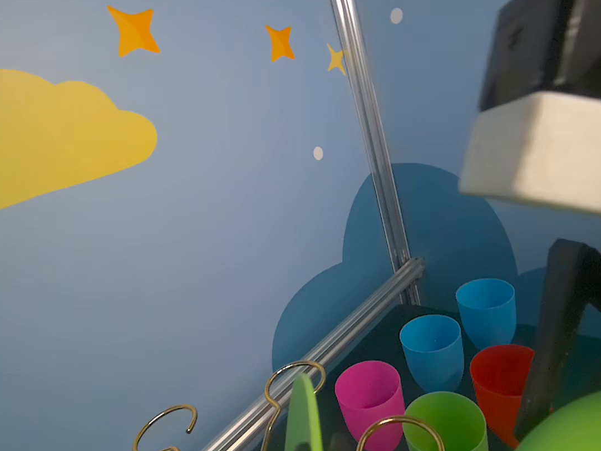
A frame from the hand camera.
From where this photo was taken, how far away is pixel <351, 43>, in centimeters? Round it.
78 centimeters
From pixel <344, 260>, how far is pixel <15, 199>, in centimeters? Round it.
56 centimeters
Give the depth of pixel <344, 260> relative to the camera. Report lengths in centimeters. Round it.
80 centimeters
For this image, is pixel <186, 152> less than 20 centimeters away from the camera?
No
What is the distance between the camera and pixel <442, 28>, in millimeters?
669 millimeters
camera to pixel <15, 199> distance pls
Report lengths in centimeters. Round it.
43 centimeters
